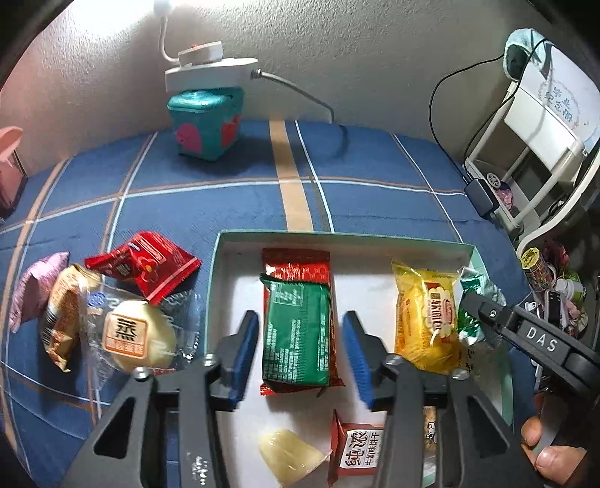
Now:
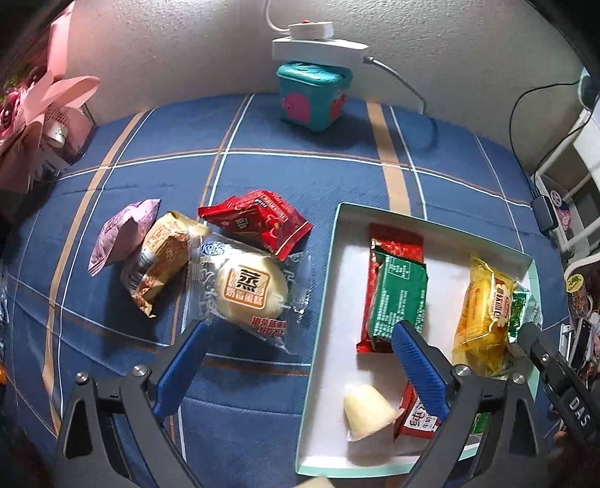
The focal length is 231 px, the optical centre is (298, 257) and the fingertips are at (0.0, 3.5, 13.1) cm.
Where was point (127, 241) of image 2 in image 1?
[33, 297]
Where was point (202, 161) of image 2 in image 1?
[103, 208]
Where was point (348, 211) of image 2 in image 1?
[234, 240]
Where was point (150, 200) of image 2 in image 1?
[58, 253]
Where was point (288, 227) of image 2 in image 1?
[168, 268]
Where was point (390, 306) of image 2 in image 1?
[280, 342]
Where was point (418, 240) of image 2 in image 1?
[322, 257]
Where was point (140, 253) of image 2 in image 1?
[47, 309]
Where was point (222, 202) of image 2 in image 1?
[112, 250]
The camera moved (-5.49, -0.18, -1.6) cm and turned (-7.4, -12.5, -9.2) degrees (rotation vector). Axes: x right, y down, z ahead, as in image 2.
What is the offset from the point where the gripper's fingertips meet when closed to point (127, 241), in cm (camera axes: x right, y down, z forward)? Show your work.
Same point in image 1: (33, 297)
Lens distortion: too large to triangulate
Depth by eye ≈ 15.0 cm
Right of the camera ≈ -14.0 cm
Down from the camera ≈ -1.3 cm
Offset = (right, down, depth) − fingertips = (-14.0, -1.3, 15.0) − (0.0, 3.5, 13.1) = (-14.0, -4.8, 1.9) cm
Between the fingers? no
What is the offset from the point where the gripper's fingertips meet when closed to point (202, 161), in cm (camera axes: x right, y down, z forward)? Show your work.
Same point in image 1: (103, 208)
Lens distortion: too large to triangulate
Depth by eye ≈ 25.1 cm
Right of the camera ≈ -12.0 cm
Down from the camera ≈ -11.9 cm
Offset = (right, down, depth) − fingertips = (-12.0, -11.9, 25.1) − (0.0, 3.5, 13.1) = (-12.0, -15.4, 12.0) cm
Between the fingers? no
